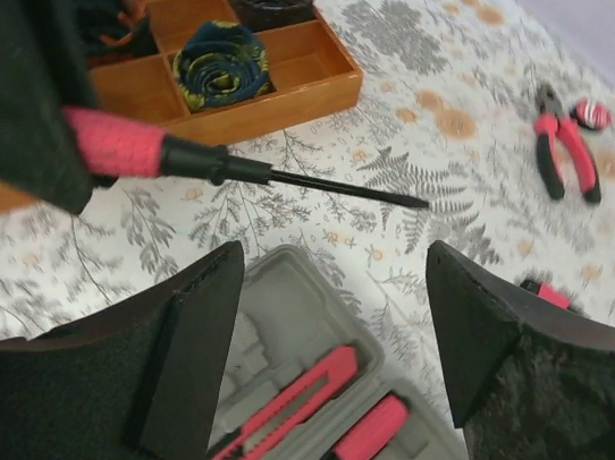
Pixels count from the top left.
(1) To fix the centring error on the ribbed pink handle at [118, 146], should the camera be rotated left or right?
Solution: left
(2) Which side edge of the image is the ribbed pink handle close to, left or right?
Solution: left
